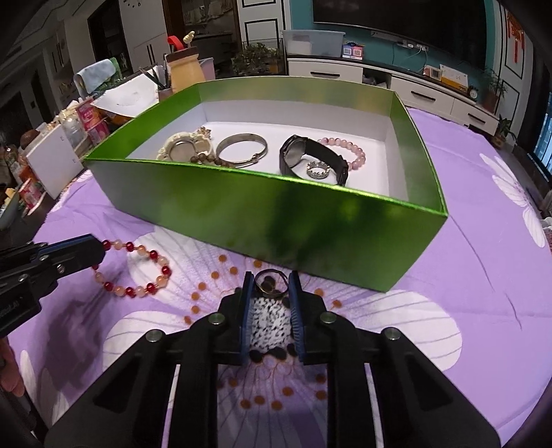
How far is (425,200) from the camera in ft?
0.274

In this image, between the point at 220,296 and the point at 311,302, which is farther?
the point at 220,296

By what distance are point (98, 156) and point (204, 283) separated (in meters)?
0.174

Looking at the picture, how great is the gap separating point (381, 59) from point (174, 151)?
81.37 inches

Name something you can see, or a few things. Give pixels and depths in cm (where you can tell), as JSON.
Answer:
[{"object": "red-and-pink bead bracelet", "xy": [151, 256]}, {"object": "black watch", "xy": [302, 151], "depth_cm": 20.0}, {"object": "pink bead bracelet", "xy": [355, 151]}, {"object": "green box", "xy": [276, 221], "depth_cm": 10.1}, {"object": "cream pendant", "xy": [180, 146], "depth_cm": 20.2}, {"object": "crown ring", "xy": [317, 170]}]

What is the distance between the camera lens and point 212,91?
0.259 m

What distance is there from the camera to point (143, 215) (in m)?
0.168

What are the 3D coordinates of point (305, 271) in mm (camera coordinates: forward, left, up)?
(130, -21, -30)

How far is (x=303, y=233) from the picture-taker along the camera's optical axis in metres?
0.101

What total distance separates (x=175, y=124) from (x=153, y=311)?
0.788ft

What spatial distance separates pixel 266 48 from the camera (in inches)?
54.79

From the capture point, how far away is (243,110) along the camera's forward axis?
0.889 ft

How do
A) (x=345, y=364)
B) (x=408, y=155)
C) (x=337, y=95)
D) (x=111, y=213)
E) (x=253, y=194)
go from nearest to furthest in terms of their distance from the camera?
(x=345, y=364)
(x=253, y=194)
(x=408, y=155)
(x=111, y=213)
(x=337, y=95)

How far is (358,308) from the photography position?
4.54 inches

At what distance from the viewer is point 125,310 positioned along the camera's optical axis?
121 mm

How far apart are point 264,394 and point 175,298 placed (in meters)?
0.085

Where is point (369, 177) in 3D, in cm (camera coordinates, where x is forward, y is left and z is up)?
(18.8, -9.4, 4.6)

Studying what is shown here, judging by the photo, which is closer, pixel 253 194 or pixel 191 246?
pixel 253 194
